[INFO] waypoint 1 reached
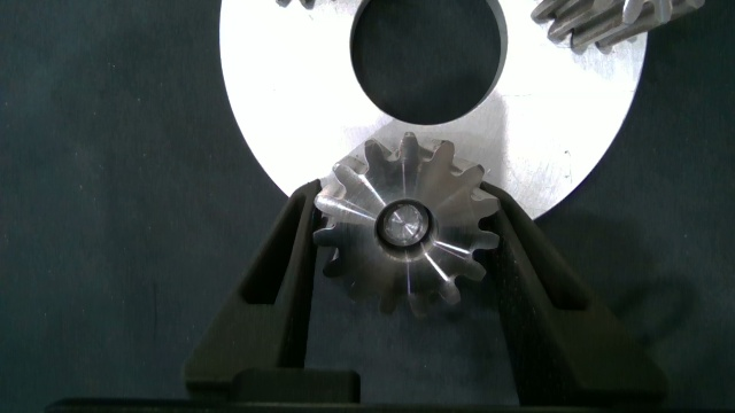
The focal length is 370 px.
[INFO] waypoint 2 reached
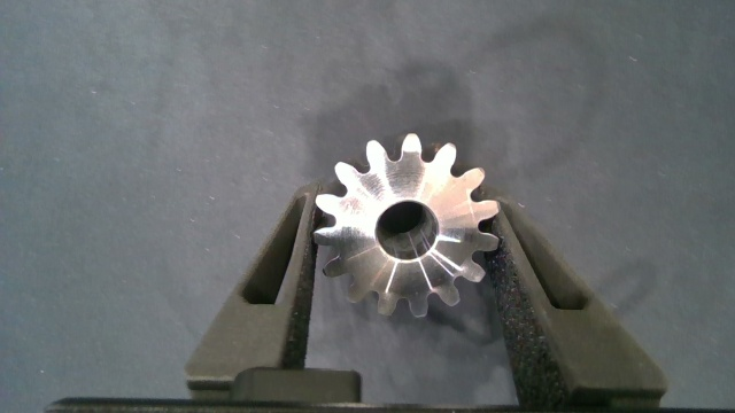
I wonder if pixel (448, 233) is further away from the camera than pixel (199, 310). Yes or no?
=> no
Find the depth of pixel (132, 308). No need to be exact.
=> 6 inches
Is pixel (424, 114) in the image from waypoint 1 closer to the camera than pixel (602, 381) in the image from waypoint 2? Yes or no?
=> no
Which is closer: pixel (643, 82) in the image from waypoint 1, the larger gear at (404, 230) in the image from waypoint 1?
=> the larger gear at (404, 230) in the image from waypoint 1
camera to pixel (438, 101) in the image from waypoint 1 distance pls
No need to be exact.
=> 5 inches
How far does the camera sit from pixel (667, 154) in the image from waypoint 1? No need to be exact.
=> 5 inches
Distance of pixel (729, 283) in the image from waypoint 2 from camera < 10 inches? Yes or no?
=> yes
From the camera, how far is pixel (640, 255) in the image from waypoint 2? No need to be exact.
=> 6 inches
